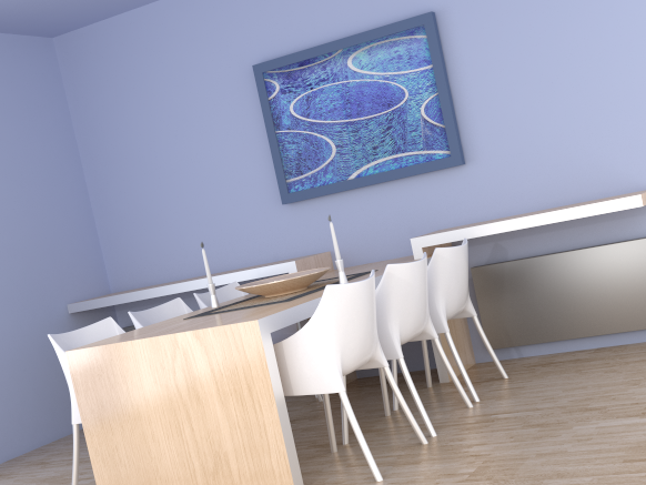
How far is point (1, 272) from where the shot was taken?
634 cm

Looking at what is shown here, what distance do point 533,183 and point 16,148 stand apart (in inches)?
134

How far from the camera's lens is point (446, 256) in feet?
16.2

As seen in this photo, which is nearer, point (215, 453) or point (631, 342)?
point (215, 453)

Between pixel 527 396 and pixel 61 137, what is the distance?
3942 mm

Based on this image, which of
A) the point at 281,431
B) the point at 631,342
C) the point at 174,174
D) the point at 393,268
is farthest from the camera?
the point at 174,174

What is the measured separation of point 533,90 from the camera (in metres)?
5.57

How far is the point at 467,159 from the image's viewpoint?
19.0 feet

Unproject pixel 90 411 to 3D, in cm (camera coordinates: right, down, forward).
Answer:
(-100, 73, 429)

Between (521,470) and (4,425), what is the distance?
147 inches

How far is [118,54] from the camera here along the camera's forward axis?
6.89 metres

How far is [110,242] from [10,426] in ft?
5.09

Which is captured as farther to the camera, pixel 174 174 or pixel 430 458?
pixel 174 174

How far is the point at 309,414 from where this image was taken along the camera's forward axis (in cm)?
547

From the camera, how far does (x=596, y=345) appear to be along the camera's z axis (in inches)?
219

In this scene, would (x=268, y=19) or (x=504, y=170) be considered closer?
(x=504, y=170)

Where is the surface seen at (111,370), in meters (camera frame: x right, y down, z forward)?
(-0.89, 0.54, 4.21)

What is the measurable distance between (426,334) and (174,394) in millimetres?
1331

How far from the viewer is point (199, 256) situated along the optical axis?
6787 mm

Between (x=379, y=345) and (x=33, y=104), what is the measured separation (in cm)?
369

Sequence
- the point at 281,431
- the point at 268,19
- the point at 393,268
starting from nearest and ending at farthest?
1. the point at 281,431
2. the point at 393,268
3. the point at 268,19

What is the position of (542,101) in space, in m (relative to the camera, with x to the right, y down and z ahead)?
(1.24, -0.80, 5.56)

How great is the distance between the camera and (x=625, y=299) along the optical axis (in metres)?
5.39
